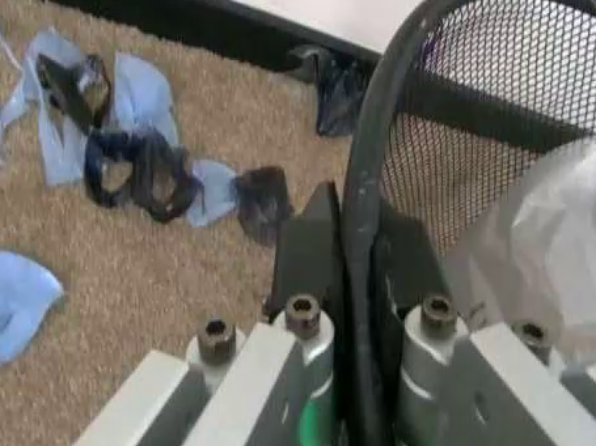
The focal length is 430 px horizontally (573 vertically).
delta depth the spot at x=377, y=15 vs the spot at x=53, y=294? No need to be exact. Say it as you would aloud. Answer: Four inches
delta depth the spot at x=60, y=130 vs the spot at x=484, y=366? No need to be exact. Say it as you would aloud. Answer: Ten inches
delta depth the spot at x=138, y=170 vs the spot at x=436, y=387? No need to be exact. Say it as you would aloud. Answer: Ten inches
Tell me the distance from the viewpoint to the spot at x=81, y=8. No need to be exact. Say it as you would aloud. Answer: Fourteen inches
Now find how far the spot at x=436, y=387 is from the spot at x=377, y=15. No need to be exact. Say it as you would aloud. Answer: Fourteen inches
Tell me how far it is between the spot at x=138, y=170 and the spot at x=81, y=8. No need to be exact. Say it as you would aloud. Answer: Five inches
